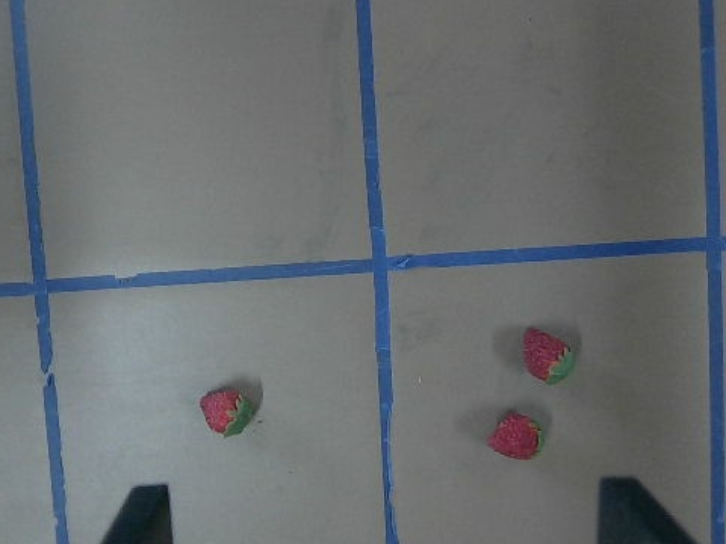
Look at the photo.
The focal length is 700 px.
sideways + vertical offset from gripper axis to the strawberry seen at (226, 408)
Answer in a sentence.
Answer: It's 85 mm left and 88 mm down.
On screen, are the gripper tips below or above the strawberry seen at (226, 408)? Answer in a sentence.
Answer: In the image, the gripper tips are below the strawberry seen at (226, 408).
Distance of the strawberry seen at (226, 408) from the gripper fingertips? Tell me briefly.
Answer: About 338 mm.
